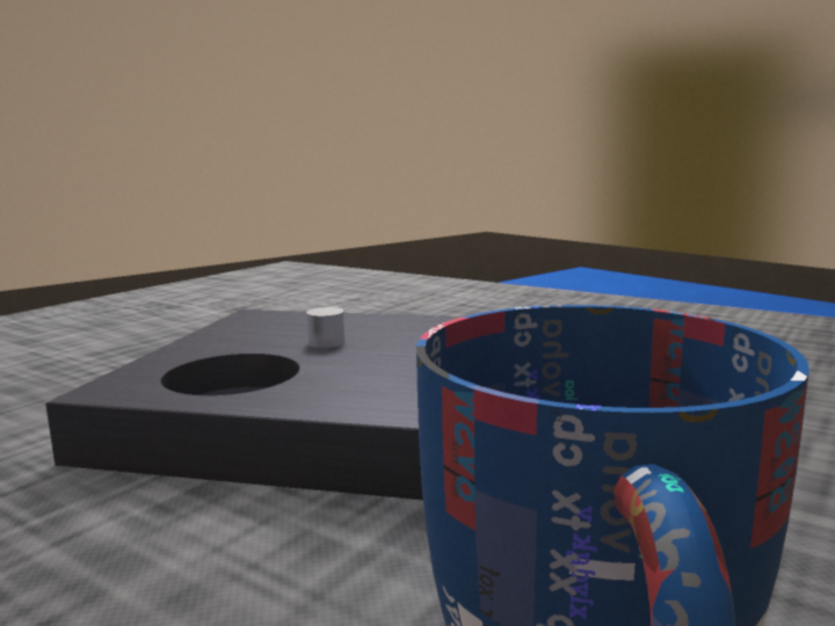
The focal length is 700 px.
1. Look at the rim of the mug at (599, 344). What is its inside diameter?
7.0 centimeters.
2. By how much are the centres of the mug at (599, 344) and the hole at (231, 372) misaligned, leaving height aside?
16.5 centimeters.
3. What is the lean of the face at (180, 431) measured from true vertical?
0°.
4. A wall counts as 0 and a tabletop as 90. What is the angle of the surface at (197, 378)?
0°.
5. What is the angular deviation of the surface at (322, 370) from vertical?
90°.
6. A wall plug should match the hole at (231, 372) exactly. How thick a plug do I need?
5.2 centimeters.
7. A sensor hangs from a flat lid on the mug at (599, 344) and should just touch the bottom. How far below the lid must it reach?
6.2 centimeters.
